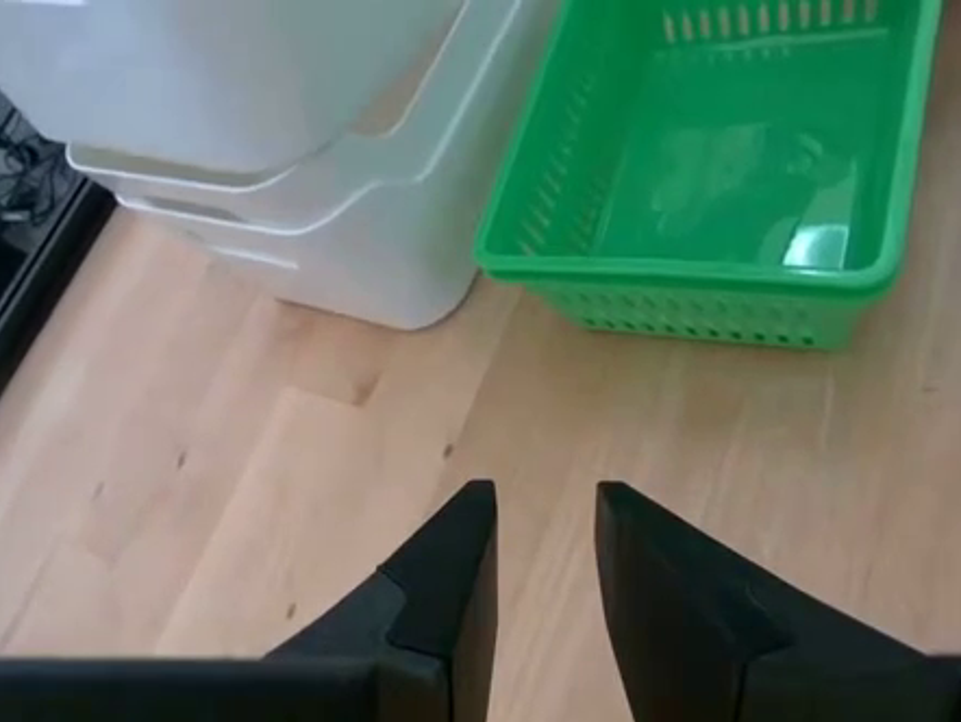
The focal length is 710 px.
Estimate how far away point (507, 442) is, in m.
0.265
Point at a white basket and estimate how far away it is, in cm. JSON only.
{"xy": [379, 159], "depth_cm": 23.6}
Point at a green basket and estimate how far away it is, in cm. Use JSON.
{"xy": [699, 216], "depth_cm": 26.6}
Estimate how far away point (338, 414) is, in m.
0.305
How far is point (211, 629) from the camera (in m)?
0.288
